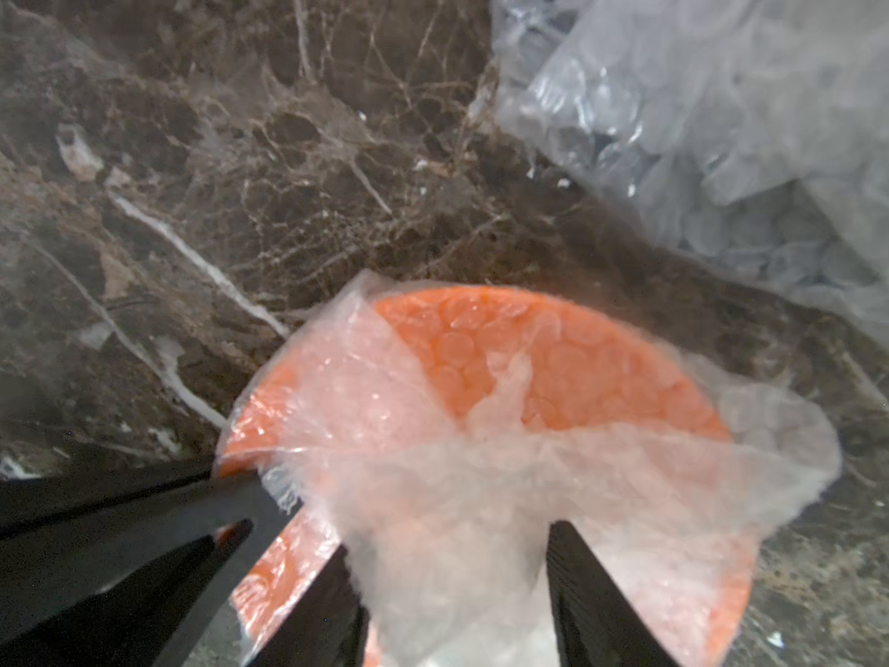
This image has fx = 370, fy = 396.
1. How far ahead of your fingertips is the bubble wrap near <782, 130>, counting only the way the gripper faces? (Unit: m) A rough figure will do.
0.02 m
2. How far in front of the tool tip does the stiff orange plate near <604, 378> sit along the approach axis, ignoring sideways offset? (Unit: m) A rough figure will do.
0.01 m
3. As viewed from the wrist camera, by how much is the stiff orange plate above or below the gripper's line? (Unit: m) A rough figure will do.
0.04 m up
4. Along the tool's up/down axis, how far is the bubble wrap near <782, 130> from the gripper's pointing line? (Unit: m) A rough figure will do.
0.09 m up
5. Lateral offset, tool tip to the stiff orange plate? (Unit: m) A rough figure will do.
0.03 m to the right
6. Test item: indicate whether the bubble wrap near <782, 130> is located left or right of the gripper.
right
